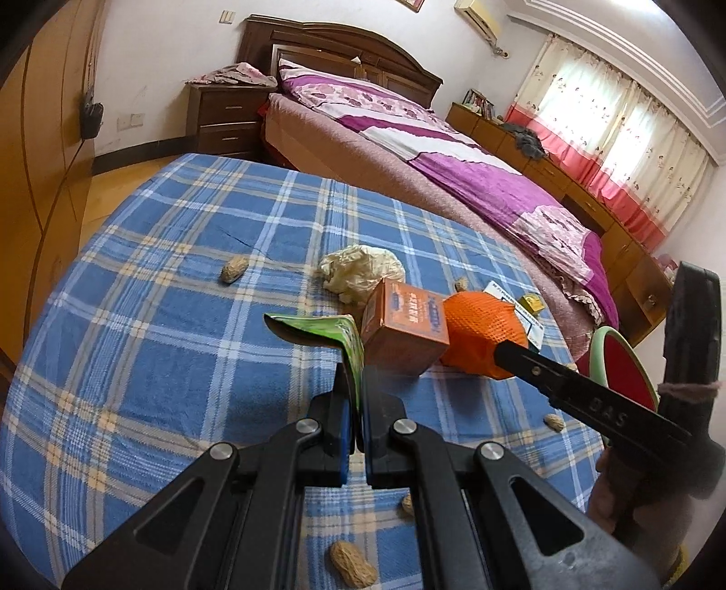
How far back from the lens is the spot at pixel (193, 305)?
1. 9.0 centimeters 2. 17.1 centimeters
2
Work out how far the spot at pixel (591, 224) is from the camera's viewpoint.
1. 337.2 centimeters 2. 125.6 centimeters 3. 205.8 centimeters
3
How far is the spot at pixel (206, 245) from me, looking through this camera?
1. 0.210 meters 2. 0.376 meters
1
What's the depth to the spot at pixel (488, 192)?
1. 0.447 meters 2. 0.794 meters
2
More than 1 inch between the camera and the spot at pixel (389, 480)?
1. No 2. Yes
2
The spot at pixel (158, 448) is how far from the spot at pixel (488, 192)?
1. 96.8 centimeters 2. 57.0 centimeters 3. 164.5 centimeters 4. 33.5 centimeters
1
